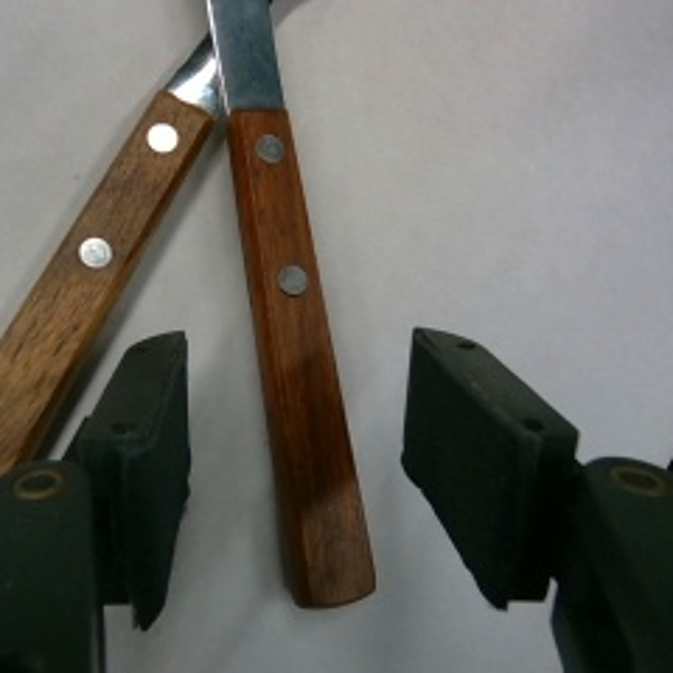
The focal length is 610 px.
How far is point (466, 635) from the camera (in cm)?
12.4
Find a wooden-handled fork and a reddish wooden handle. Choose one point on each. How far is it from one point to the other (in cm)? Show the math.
Wooden-handled fork: pixel (63, 318), depth: about 11.4 cm
Reddish wooden handle: pixel (293, 379), depth: about 11.7 cm
Offset in the image plane: about 4.5 cm
Depth offset = 11.7 - 11.4 = 0.3 cm
Total distance = sqrt(offset in the image plane^2 + depth offset^2) = sqrt(4.5^2 + 0.3^2) = 4.5 cm
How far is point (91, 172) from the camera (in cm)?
13.1
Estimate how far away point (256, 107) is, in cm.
12.6
